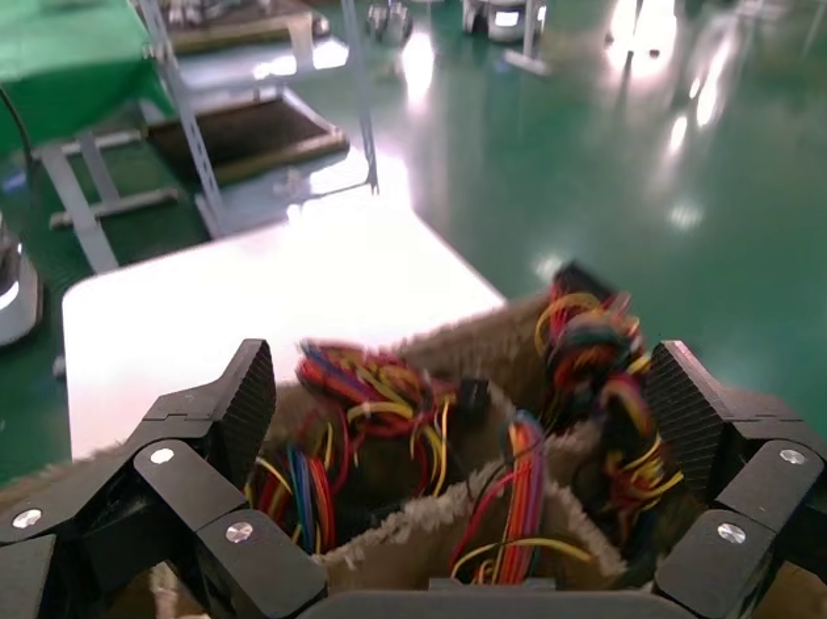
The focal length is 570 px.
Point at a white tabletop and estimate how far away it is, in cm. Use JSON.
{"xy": [257, 295], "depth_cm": 85.9}
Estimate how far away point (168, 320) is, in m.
0.830
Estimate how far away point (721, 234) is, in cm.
208.7
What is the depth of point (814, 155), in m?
2.470
